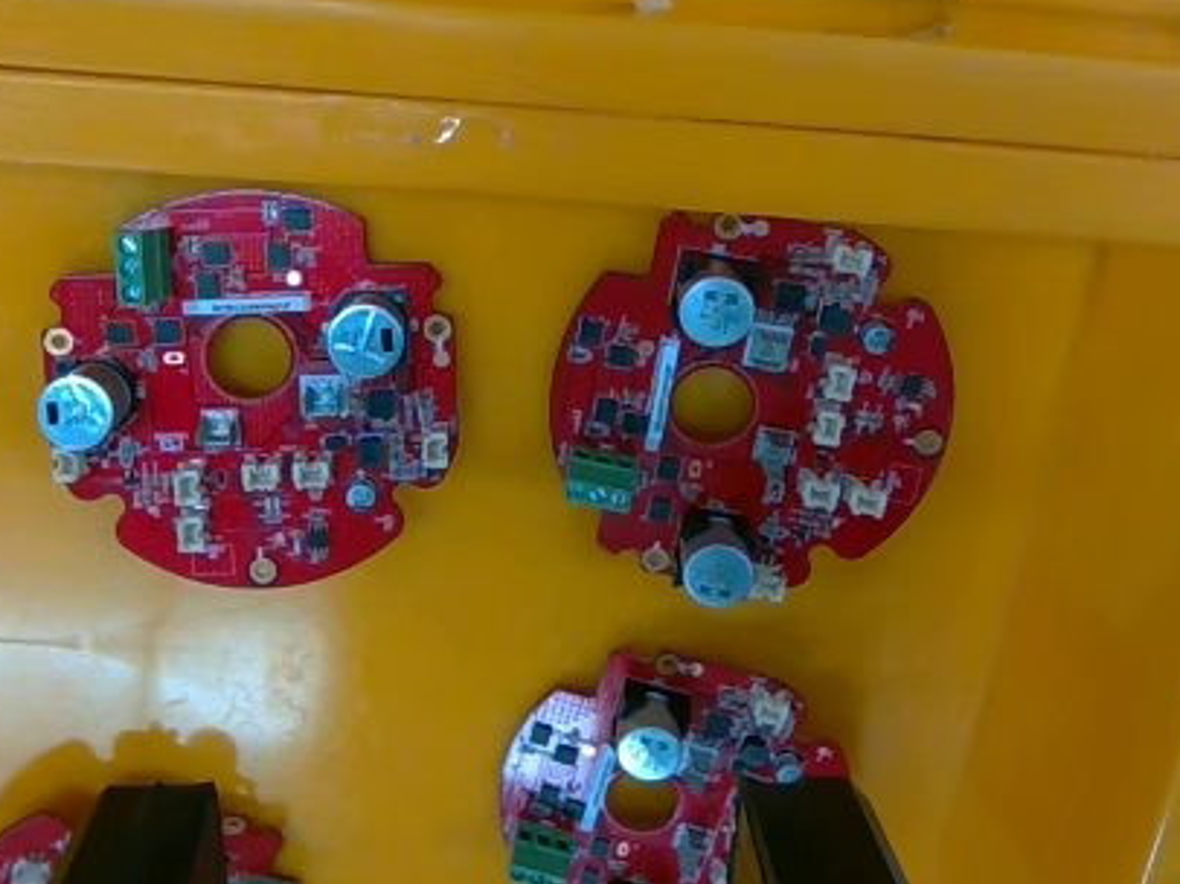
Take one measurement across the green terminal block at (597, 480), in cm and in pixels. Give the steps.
Actual size ≈ 1.6 cm
Opposite edges: (568, 475), (637, 487)
Size in the image = √((637 - 568)² + (487 - 475)²) = 70 px
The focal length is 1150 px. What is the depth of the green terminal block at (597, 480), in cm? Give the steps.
Depth = focal length · actual size / size in the image = 1150 · 1.6 / 70 = 26.3 cm
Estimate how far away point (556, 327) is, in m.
0.265
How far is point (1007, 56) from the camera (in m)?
0.185
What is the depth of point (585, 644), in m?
0.292
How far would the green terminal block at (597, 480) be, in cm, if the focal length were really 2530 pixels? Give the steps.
Depth = focal length · actual size / size in the image = 2530 · 1.6 / 70 = 57.8 cm
